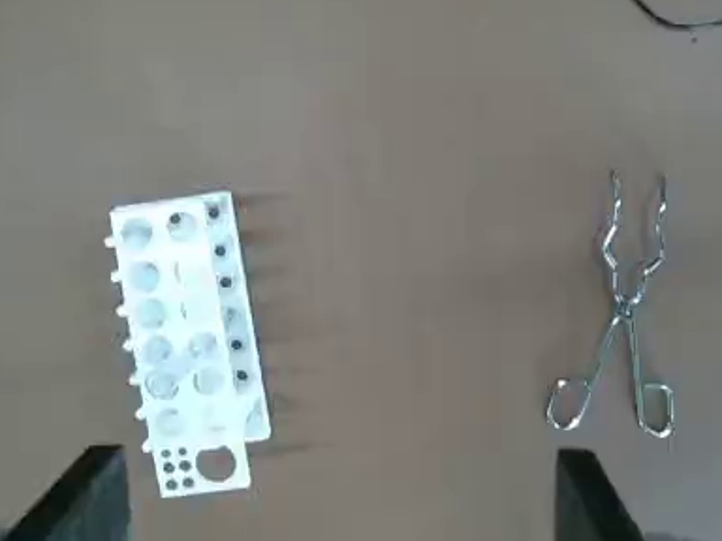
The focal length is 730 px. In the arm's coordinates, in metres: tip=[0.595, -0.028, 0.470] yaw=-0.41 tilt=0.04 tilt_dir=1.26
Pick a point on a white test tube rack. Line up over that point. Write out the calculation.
White test tube rack: pixel (185, 346)
Spot straight below the gripper: (387, 235)
Gap right in the picture ≈ -0.149 m
Gap up in the picture ≈ -0.074 m
Picture right, in the arm's axes = (cos(yaw), sin(yaw)) = (cos(-0.41), sin(-0.41)) = (0.917, -0.399)
Picture up, in the arm's axes = (-sin(yaw), cos(yaw)) = (0.399, 0.917)
Move = gap right * picture right + gap up * picture up = -0.149 * (0.917, -0.399) + (-0.074) * (0.399, 0.917) = (-0.166, -0.008) m
Goal = tip + move = (0.595, -0.028) + (-0.166, -0.008) = (0.429, -0.036) m
Distance to move = sqrt((-0.166)^2 + (-0.008)^2) = 0.166 m
Lined up before moving (within 0.02 m)? 0.166 >= 0.02, so no
